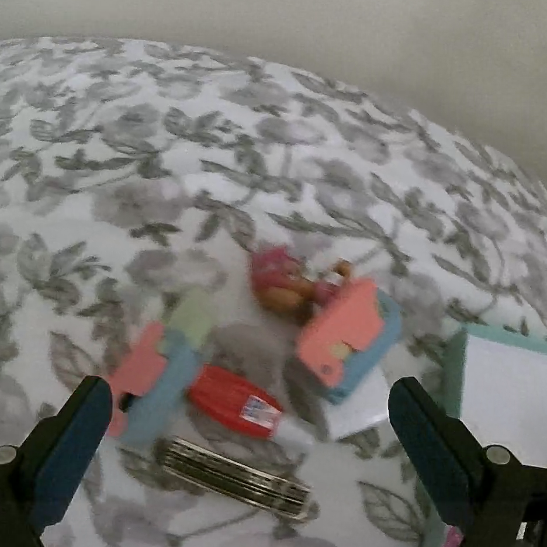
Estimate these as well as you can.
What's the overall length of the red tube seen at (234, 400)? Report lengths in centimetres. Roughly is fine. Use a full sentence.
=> Taking its longest dimension, the red tube seen at (234, 400) measures about 5 centimetres.
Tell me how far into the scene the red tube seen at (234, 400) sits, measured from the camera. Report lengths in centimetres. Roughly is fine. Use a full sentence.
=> The range from the camera to the red tube seen at (234, 400) is 18 centimetres.
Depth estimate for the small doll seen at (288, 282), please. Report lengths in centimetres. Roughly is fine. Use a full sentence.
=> Measured from the camera, the small doll seen at (288, 282) is 21 centimetres away.
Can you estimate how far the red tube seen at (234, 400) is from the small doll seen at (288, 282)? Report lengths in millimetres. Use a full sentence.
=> Taking depth into account, the small doll seen at (288, 282) and the red tube seen at (234, 400) are 74 millimetres apart.
